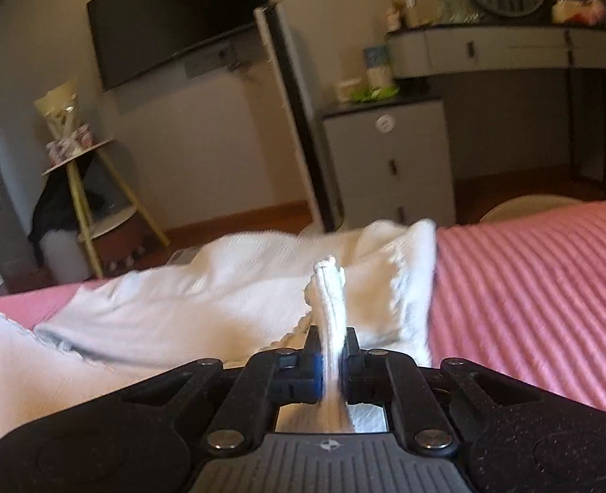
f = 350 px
Find which of the point at (186, 253) and the point at (378, 114) lies farther from the camera. point at (186, 253)
Find which of the point at (477, 106) and the point at (143, 113) lies farther from the camera. point at (143, 113)
Find which of the point at (461, 297) and the point at (310, 8) lies farther from the camera. point at (310, 8)
